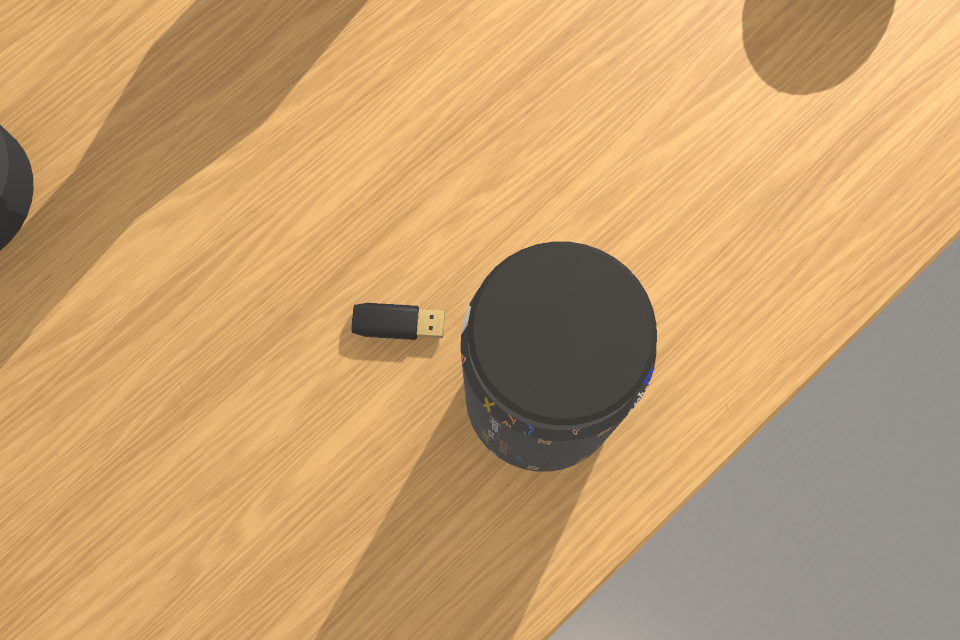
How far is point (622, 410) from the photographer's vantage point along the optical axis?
14.09 inches

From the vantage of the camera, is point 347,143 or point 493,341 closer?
point 493,341

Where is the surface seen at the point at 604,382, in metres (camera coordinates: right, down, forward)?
(0.041, 0.021, 0.342)

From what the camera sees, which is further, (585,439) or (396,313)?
(396,313)

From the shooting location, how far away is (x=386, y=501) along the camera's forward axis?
461mm

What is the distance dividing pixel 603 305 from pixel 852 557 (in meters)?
0.960

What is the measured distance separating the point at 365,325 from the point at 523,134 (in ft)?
0.402

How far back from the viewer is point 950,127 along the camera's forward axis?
504 mm

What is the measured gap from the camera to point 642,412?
47.1cm

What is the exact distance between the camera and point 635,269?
48.7 cm

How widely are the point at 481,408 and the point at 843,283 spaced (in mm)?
209

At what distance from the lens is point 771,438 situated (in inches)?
47.93

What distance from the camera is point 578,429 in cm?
35.5

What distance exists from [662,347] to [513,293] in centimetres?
14.9

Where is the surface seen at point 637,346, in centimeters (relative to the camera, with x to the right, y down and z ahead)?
(5.2, 0.9, 34.5)

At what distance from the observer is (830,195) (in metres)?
0.496

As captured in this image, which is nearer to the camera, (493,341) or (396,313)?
(493,341)
